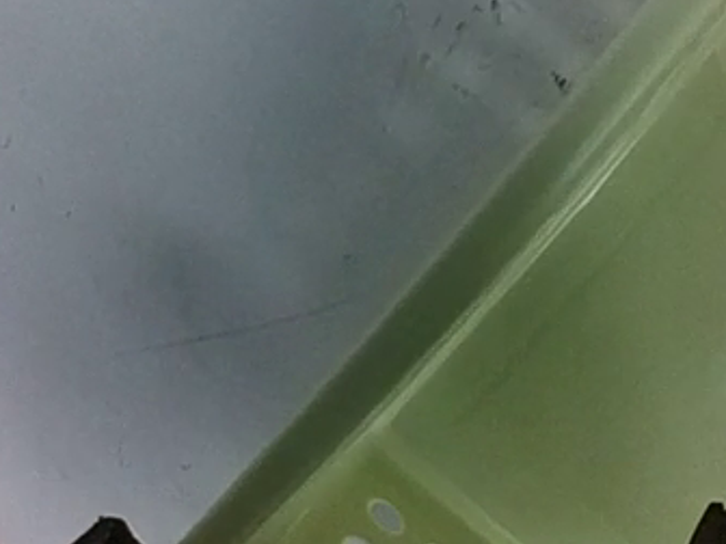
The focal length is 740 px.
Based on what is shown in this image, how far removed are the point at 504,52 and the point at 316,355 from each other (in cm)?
7.8

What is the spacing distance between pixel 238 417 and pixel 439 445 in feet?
0.16

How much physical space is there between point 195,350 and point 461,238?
7.0cm

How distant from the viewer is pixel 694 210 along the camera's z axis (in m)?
0.14

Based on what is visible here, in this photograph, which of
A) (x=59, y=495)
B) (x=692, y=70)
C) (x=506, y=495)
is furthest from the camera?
(x=59, y=495)

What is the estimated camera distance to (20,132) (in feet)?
0.60

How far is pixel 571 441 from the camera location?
0.15 metres

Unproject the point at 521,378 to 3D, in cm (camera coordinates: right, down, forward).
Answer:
(3.3, 2.3, 15.5)

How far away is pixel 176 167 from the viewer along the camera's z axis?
0.17 m

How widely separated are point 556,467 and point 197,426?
0.09 metres

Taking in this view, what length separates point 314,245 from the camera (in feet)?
0.54

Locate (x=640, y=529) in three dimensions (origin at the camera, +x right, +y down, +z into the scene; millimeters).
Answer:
(61, 59, 152)

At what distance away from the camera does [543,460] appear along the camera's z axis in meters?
0.16

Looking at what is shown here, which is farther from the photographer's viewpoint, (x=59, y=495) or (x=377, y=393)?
(x=59, y=495)

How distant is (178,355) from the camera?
178mm

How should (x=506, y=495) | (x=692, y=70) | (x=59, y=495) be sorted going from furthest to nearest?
(x=59, y=495) > (x=506, y=495) > (x=692, y=70)

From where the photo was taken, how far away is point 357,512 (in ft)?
0.45

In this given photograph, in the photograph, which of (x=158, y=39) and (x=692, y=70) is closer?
(x=692, y=70)

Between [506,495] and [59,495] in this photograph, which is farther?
[59,495]

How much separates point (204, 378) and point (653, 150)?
115 millimetres

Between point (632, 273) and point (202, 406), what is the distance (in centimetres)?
10.5

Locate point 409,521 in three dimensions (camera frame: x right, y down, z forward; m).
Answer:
(0.009, 0.051, 0.145)

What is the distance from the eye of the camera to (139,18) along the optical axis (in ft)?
0.55
